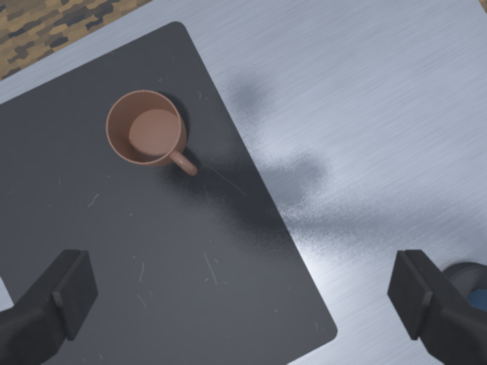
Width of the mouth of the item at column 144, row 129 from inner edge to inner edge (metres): 0.069
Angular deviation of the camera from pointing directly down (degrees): 2
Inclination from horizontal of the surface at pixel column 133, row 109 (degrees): 86
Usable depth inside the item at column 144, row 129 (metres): 0.055
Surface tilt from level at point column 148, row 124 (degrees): 0
